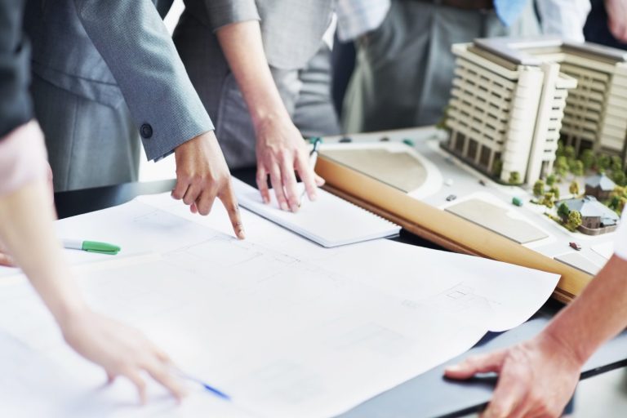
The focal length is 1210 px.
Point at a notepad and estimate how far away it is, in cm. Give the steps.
Position in the image: (319, 218)
Opposite edges: (237, 198), (396, 234)
Size in the image = √((396 - 237)² + (234 - 198)²) = 163 px
Actual size ≈ 24.6 cm
Distance = focal length · actual size / size in the image = 1210 · 24.6 / 163 = 182.6 cm
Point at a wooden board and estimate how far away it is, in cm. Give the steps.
Position in the image: (443, 227)
Opposite edges: (316, 168), (583, 288)
Size in the image = √((583 - 316)² + (288 - 168)²) = 293 px
Actual size ≈ 44.2 cm
Distance = focal length · actual size / size in the image = 1210 · 44.2 / 293 = 182.5 cm
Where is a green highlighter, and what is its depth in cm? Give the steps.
Position in the image: (91, 246)
Opposite edges: (63, 242), (119, 250)
Size in the image = √((119 - 63)² + (250 - 242)²) = 57 px
Actual size ≈ 7.8 cm
Distance = focal length · actual size / size in the image = 1210 · 7.8 / 57 = 165.6 cm
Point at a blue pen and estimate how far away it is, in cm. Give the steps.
Position in the image: (204, 385)
Opposite edges: (175, 371), (230, 399)
Size in the image = √((230 - 175)² + (399 - 371)²) = 62 px
Actual size ≈ 7.0 cm
Distance = focal length · actual size / size in the image = 1210 · 7.0 / 62 = 136.6 cm
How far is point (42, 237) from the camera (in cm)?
127.3
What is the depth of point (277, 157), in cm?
191.7
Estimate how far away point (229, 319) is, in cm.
152.0
